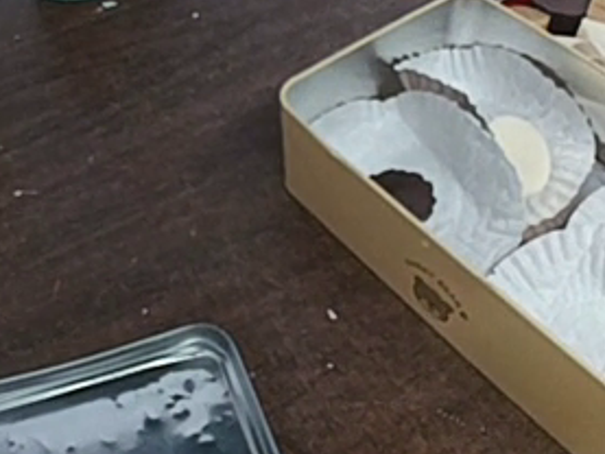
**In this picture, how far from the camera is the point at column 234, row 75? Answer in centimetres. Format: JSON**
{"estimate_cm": 35.9}

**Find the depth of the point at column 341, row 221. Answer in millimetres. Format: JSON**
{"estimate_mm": 285}

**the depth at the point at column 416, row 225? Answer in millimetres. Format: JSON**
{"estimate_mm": 239}

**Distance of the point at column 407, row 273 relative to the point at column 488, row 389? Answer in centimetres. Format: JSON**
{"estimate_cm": 5.1}

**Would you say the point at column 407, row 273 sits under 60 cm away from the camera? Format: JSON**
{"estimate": true}

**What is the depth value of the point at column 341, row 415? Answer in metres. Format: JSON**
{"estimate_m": 0.251}

